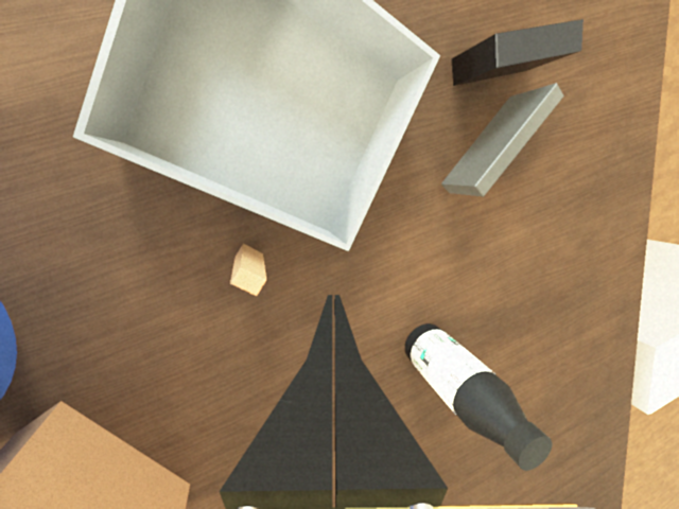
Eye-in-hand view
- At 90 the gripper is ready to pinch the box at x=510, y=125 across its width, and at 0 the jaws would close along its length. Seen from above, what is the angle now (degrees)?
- Roughly 51°
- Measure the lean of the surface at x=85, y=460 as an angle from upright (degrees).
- Roughly 0°
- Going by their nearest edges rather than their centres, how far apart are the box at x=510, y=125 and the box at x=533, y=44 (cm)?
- Roughly 1.9 centimeters
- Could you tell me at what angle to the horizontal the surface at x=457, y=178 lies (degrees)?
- Roughly 90°
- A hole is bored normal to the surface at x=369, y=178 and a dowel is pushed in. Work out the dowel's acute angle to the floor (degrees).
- Roughly 0°
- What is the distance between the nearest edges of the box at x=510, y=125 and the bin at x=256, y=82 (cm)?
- Roughly 8.4 centimeters
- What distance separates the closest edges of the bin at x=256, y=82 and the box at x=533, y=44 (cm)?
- Roughly 5.1 centimeters
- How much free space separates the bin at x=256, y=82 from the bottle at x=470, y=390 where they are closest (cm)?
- Roughly 15.1 centimeters
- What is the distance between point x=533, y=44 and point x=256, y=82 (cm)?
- Roughly 21.3 centimeters
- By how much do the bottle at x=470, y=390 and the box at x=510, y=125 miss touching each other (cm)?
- Roughly 14.7 centimeters
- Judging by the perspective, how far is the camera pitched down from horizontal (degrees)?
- Roughly 67°
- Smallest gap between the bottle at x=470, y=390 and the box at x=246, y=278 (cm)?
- Roughly 18.8 centimeters
